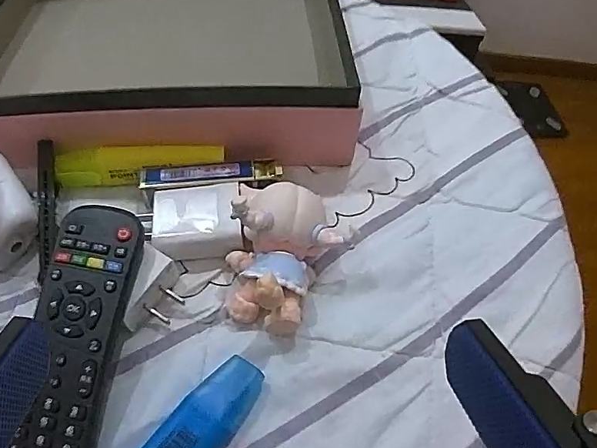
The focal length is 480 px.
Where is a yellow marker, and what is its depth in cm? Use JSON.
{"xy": [138, 157], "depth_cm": 27.0}
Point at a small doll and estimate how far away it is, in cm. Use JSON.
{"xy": [277, 255], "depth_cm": 22.6}
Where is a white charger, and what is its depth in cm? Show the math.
Location: (188, 225)
Edge pixels: (192, 187), (198, 260)
Apparent size = √((198 − 192)² + (260 − 187)²) = 73 px
True size ≈ 3.9 cm
Distance = focal length × true size / apparent size = 480 × 3.9 / 73 = 25.6 cm
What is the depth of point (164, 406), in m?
0.199
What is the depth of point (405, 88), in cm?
33.0
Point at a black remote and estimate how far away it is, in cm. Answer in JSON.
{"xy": [77, 317], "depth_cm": 20.0}
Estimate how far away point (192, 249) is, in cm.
24.3
